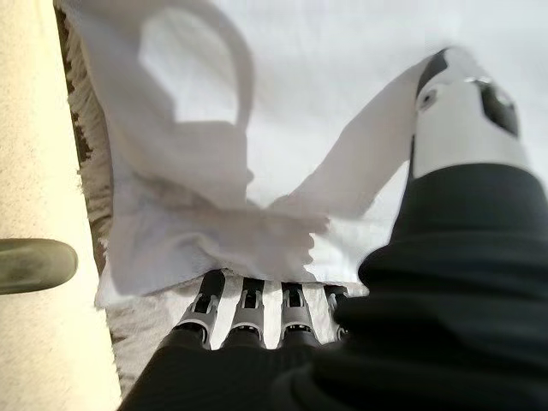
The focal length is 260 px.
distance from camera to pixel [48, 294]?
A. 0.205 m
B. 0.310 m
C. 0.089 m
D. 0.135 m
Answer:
B.
